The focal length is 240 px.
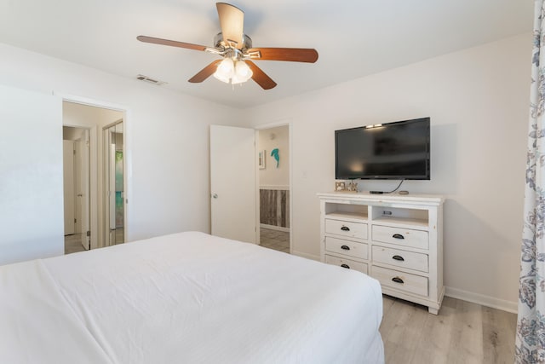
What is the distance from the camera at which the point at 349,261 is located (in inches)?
99.8

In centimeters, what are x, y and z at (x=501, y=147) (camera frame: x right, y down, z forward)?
(201, -31, 211)

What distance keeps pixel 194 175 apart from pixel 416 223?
282 cm

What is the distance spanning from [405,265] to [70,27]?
3448 millimetres

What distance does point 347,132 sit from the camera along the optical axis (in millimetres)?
2787

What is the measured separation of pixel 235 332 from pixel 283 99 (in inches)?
131

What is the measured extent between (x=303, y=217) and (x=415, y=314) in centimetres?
172

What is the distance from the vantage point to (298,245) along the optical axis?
11.6 feet

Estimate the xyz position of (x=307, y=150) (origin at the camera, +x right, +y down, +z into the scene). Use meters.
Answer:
(0.50, -0.45, 3.41)

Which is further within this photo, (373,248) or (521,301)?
(373,248)

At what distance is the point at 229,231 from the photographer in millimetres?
3719

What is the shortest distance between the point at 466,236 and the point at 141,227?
3506 millimetres

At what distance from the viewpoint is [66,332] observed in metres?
0.81

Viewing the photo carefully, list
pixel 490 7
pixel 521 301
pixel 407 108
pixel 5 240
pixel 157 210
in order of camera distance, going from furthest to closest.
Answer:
1. pixel 157 210
2. pixel 407 108
3. pixel 5 240
4. pixel 490 7
5. pixel 521 301

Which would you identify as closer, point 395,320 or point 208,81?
point 395,320

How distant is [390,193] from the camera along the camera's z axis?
2543 mm

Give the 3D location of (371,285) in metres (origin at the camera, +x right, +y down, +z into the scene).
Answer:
(0.52, 0.54, 1.26)

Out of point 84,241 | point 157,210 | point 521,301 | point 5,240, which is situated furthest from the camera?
point 84,241

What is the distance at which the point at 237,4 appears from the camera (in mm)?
1609

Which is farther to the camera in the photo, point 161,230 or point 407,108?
point 161,230

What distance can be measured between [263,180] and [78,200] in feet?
12.3

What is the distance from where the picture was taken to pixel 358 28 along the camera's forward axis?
191 centimetres

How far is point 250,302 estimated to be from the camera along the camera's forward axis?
3.42 ft
